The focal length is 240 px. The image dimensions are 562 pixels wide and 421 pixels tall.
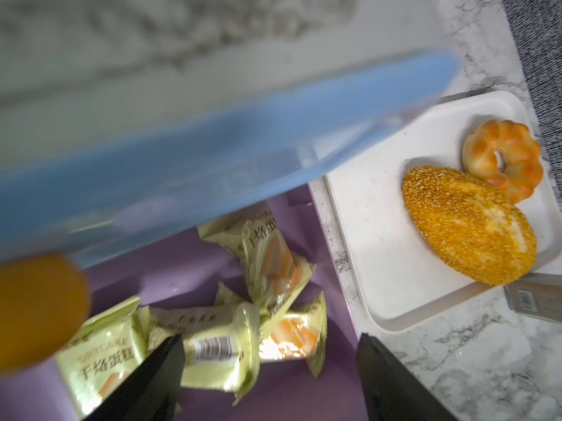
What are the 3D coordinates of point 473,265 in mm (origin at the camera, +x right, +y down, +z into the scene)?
(200, 54, 258)

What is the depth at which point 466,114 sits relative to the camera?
32.0 centimetres

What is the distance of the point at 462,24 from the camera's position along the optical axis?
341 millimetres

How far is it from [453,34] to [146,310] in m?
0.463

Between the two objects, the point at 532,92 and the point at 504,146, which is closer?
the point at 504,146

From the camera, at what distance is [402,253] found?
27.7 centimetres

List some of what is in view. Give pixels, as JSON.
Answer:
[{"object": "orange knob", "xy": [6, 313]}]

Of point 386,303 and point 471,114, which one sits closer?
point 386,303

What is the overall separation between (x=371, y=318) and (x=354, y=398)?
4.96 inches

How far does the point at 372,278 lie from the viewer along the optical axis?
264 mm

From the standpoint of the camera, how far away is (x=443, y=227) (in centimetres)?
25.6

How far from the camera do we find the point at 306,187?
132 mm

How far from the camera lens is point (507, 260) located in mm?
249

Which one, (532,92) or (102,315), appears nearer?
(102,315)

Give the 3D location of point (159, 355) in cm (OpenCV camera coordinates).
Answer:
(-4.1, 4.6, 7.6)

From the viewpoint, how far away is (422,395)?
2.56 inches

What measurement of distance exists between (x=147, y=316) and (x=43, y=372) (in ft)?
0.202

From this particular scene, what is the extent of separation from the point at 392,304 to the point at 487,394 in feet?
0.531
